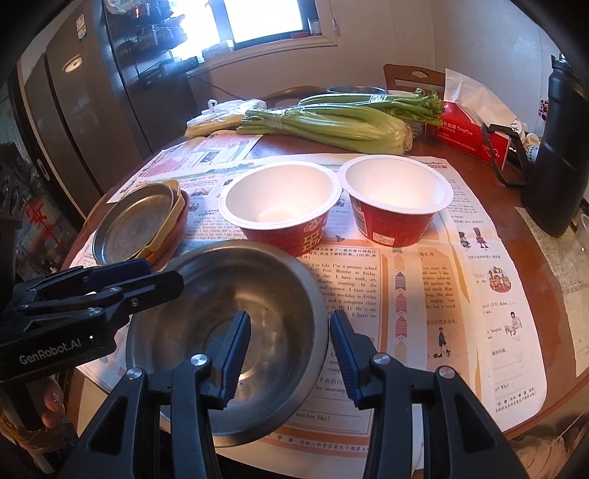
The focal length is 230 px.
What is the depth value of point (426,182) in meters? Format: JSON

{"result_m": 0.188}

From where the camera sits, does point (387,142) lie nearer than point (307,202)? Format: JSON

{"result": false}

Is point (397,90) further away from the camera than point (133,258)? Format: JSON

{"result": true}

